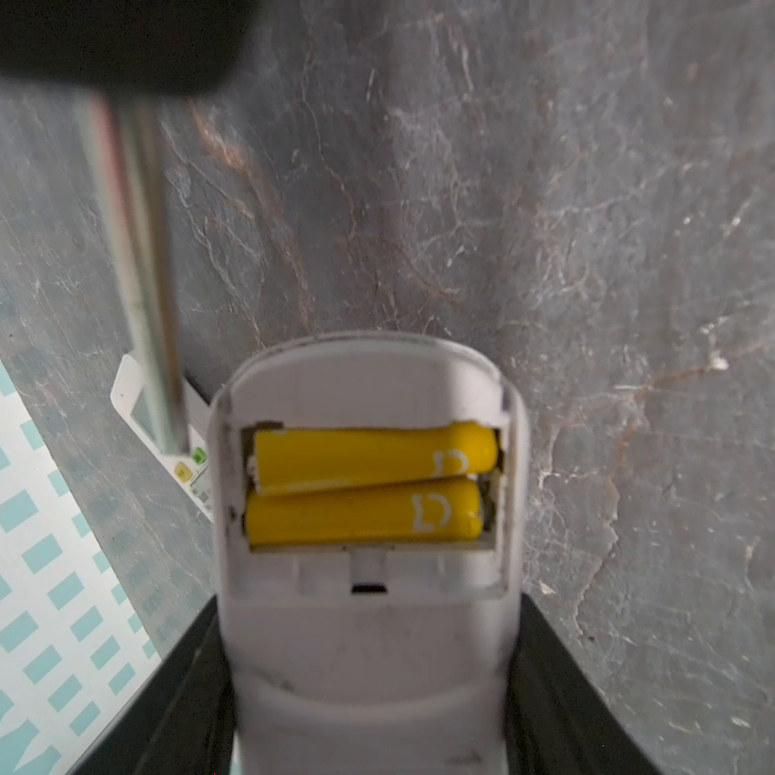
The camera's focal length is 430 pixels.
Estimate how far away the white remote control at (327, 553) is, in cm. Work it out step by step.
True size ≈ 5.6 cm
Edges: (216, 553), (522, 553)
Size in the image = 522 - 216 = 306 px
Distance = focal length · true size / size in the image = 430 · 5.6 / 306 = 7.9 cm
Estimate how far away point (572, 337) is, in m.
0.114
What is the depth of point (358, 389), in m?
0.075
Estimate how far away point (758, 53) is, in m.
0.075
